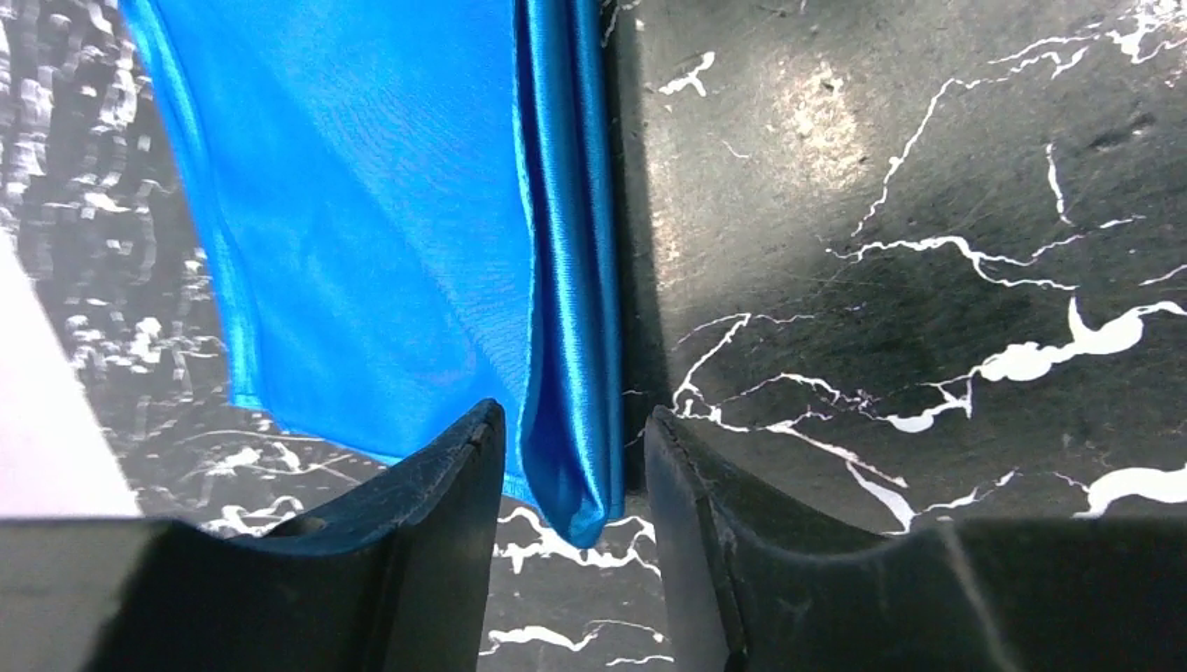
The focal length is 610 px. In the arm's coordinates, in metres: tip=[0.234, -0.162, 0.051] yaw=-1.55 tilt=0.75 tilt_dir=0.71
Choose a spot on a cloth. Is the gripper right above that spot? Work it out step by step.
Cloth: pixel (385, 126)
Where the gripper would land: (645, 361)
Error right in the picture ≈ -0.103 m
Error up in the picture ≈ 0.068 m
Picture right, in the arm's axes = (cos(yaw), sin(yaw)) = (cos(-1.55), sin(-1.55)) = (0.021, -1.000)
Picture up, in the arm's axes = (-sin(yaw), cos(yaw)) = (1.000, 0.021)
Move = error right · picture right + error up · picture up = -0.103 · (0.021, -1.000) + 0.068 · (1.000, 0.021) = (0.066, 0.104) m
Target = tip + move = (0.234, -0.162) + (0.066, 0.104) = (0.300, -0.058) m
Length of the move = √(0.066² + 0.104²) = 0.123 m
Lined up (within 0.02 m)? 0.123 ≥ 0.02, so no
